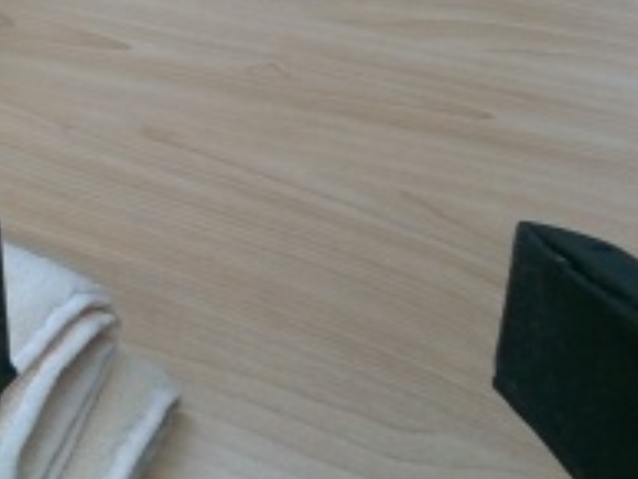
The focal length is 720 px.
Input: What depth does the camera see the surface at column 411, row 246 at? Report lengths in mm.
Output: 280 mm
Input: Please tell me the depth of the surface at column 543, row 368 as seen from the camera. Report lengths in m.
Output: 0.094 m
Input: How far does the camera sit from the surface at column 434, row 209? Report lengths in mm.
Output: 292 mm
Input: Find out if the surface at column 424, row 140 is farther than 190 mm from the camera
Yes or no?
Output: yes
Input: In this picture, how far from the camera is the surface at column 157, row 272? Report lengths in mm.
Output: 266 mm
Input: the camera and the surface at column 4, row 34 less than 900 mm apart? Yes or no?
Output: yes
